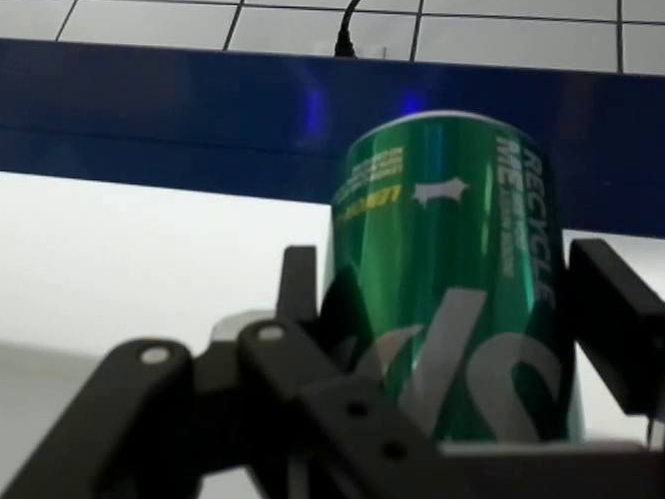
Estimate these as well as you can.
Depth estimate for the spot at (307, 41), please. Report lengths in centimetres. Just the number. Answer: 78
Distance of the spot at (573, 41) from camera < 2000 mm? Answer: Yes
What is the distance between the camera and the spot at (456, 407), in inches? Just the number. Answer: 5
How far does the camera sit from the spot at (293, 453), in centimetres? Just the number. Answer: 11
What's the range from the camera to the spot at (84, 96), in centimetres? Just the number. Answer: 31
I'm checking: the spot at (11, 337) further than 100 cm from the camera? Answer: No
